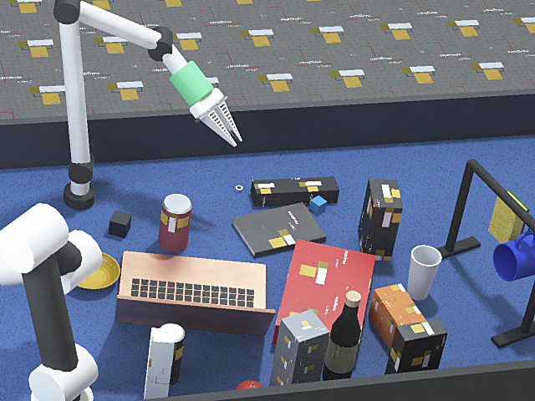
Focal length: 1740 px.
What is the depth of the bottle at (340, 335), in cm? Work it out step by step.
Real size ≈ 5.9 cm
Endpoints: (330, 333), (358, 339)
Size in the image = √((358 − 330)² + (339 − 333)²) = 29 px
Depth = focal length × real size ÷ size in the image = 1740 × 5.9 ÷ 29 = 354.0 cm
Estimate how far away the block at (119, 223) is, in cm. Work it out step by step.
Real size ≈ 5.4 cm
Endpoints: (116, 236), (122, 212)
Size in the image = √((122 − 116)² + (236 − 212)²) = 25 px
Depth = focal length × real size ÷ size in the image = 1740 × 5.4 ÷ 25 = 375.8 cm
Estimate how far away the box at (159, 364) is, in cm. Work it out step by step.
Real size ≈ 4.4 cm
Endpoints: (148, 363), (170, 365)
Size in the image = √((170 − 148)² + (365 − 363)²) = 22 px
Depth = focal length × real size ÷ size in the image = 1740 × 4.4 ÷ 22 = 348.0 cm
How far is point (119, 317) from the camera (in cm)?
360.2
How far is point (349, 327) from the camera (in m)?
3.478
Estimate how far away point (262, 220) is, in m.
3.919
